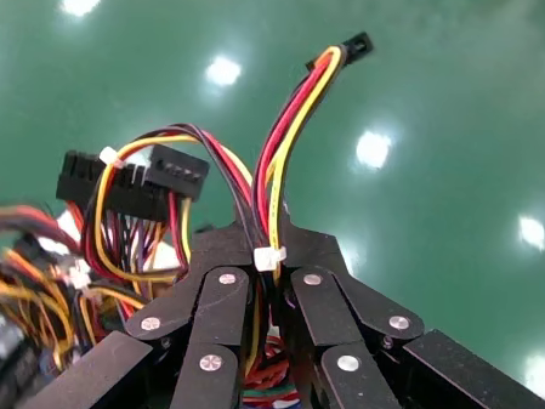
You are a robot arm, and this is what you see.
the surface at (67, 280) depth (from camera) (mm): 460
deeper of the surface at (30, 217) and the surface at (28, 272): surface at (30, 217)
the surface at (32, 259) depth (mm): 501
